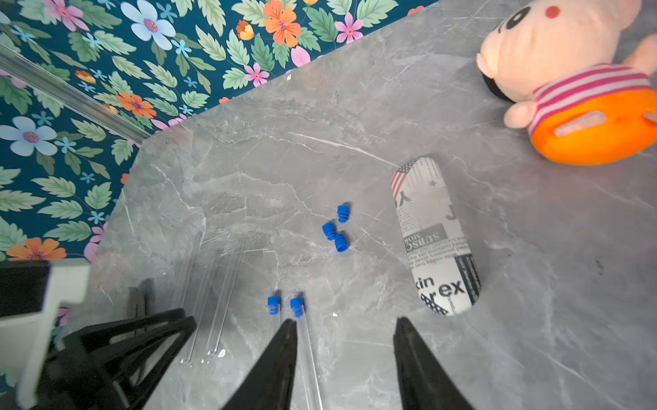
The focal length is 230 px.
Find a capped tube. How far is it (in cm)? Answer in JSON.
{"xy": [308, 354], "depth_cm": 26.8}
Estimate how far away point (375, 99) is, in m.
0.381
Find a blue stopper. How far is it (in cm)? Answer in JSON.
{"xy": [274, 305], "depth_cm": 29.8}
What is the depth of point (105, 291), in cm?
48.7
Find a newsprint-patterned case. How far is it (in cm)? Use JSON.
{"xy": [437, 234], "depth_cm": 22.4}
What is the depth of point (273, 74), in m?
0.561
